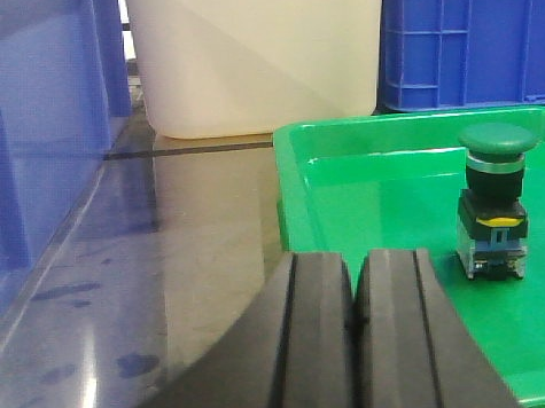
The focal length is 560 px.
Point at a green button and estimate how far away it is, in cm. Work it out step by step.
Location: (490, 141)
Edge pixels: (459, 141), (538, 141)
Size in the image = 538 - 459 = 79 px
True size ≈ 3.8 cm
Depth = focal length * true size / size in the image = 560 * 3.8 / 79 = 26.9 cm
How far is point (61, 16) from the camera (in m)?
0.373
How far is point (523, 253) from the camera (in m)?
0.288
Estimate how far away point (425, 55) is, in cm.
56.8
